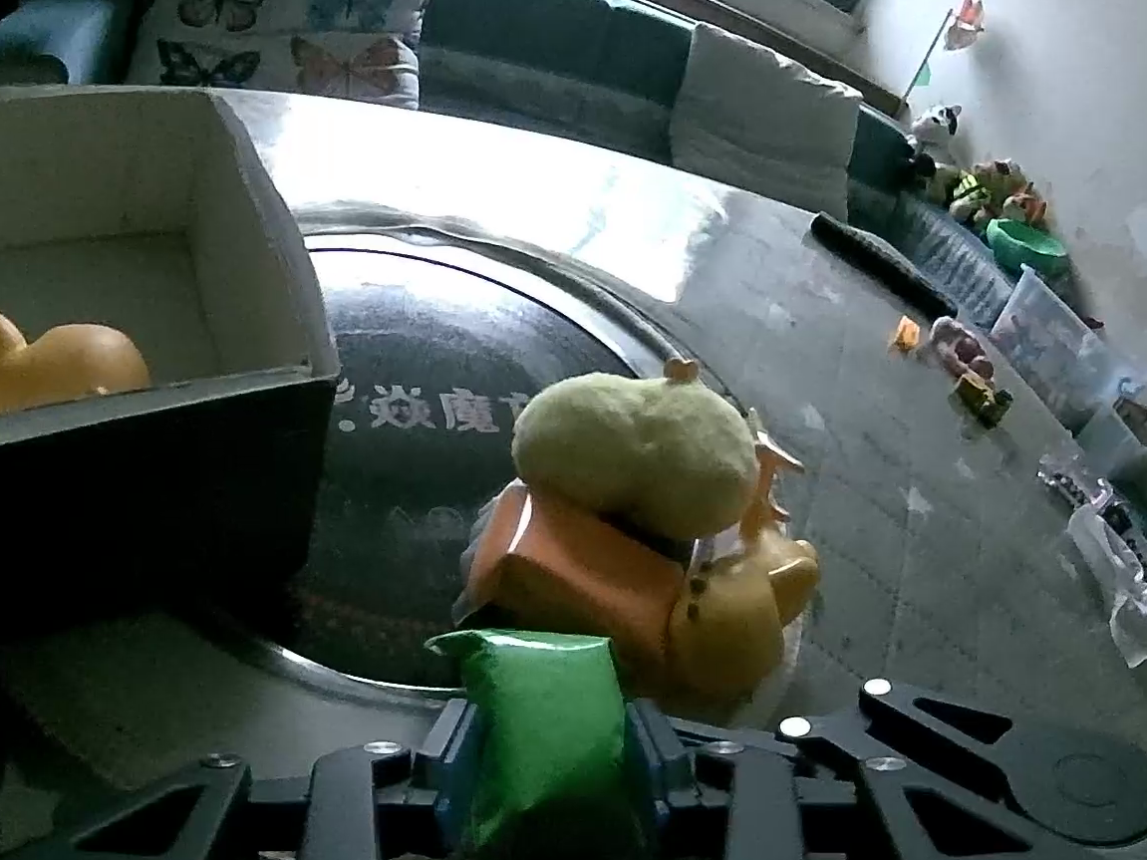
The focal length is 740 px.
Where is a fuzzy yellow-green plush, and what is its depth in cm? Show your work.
Position in the image: (633, 452)
Edge pixels: (536, 394), (755, 483)
Apparent span = √((755 - 536)² + (483 - 394)²) = 236 px
Real span ≈ 7.5 cm
Distance from the camera = focal length × real span / apparent span = 740 × 7.5 / 236 = 23.5 cm
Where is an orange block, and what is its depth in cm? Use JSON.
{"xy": [578, 562], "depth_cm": 21.2}
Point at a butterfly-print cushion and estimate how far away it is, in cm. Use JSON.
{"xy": [294, 14], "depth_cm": 112.3}
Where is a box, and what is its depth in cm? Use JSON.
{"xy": [50, 457], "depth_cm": 11.7}
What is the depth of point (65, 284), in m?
0.23
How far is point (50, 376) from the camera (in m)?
0.15
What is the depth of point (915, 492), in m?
0.36
